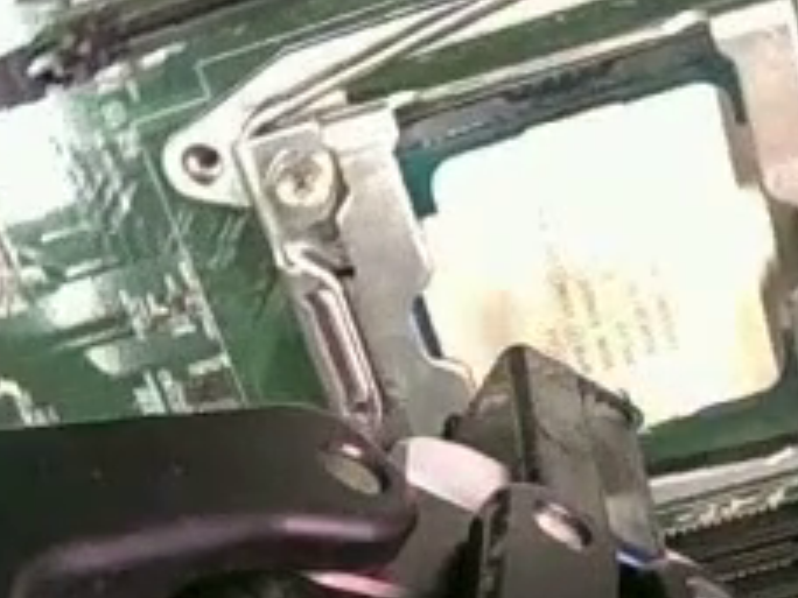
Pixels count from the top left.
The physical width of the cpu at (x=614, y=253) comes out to 45 mm.
